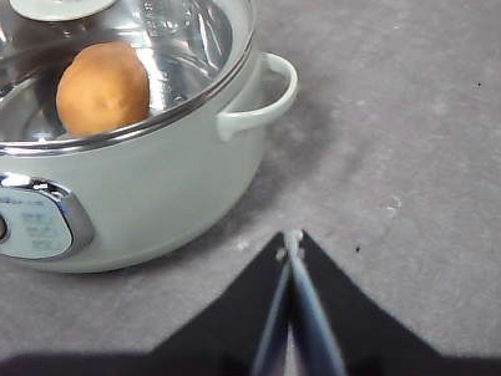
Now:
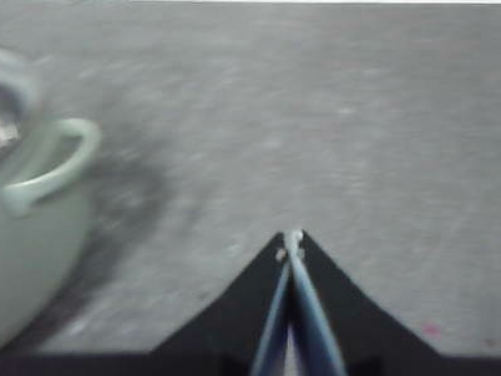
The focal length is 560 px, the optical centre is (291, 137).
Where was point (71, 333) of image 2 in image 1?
[236, 248]
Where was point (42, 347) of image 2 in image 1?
[207, 257]
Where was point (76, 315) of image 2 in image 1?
[238, 234]
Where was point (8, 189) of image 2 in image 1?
[220, 117]
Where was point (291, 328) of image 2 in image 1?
on the gripper
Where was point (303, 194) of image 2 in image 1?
[467, 172]
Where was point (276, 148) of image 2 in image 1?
[443, 114]
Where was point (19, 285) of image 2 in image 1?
[206, 201]
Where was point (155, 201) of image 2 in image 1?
[317, 139]
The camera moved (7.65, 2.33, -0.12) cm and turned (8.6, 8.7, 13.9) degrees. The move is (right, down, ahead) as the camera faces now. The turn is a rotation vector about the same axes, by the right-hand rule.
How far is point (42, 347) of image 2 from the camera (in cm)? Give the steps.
Same point in image 1: (207, 257)
Lens distortion: small
With the camera's turn undone = (207, 257) rotated by (-8.6, -8.7, -13.9) degrees = (157, 383)
Shift in x = 157 - 42 = 115 px
Pixels from centre = 157 - 291 = -134 px
Depth = (focal length * move right - pixels from centre * move ahead) / shift = (560 * 7.65 - (-134) * (-0.12)) / 115 = (4284 - 16.08) / 115 = 4267.92 / 115 = 37.1 cm
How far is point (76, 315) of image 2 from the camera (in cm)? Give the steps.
Same point in image 1: (238, 234)
Lens distortion: small
With the camera's turn undone = (238, 234) rotated by (-8.6, -8.7, -13.9) degrees = (184, 348)
Shift in x = 184 - 76 = 108 px
Pixels from centre = 184 - 291 = -107 px
Depth = (focal length * move right - pixels from centre * move ahead) / shift = (560 * 7.65 - (-107) * (-0.12)) / 108 = (4284 - 12.84) / 108 = 4271.16 / 108 = 39.5 cm
